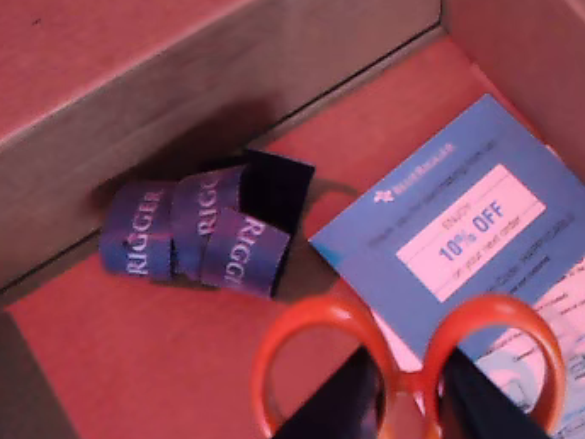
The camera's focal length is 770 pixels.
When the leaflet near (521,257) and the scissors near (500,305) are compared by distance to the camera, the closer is the scissors.
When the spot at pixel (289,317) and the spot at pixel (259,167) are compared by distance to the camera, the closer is the spot at pixel (289,317).
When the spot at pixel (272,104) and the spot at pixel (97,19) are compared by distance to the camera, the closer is the spot at pixel (97,19).
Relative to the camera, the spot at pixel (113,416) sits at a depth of 24.0 cm.
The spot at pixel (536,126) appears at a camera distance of 25.5 cm.
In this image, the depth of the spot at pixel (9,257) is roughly 24.4 cm.
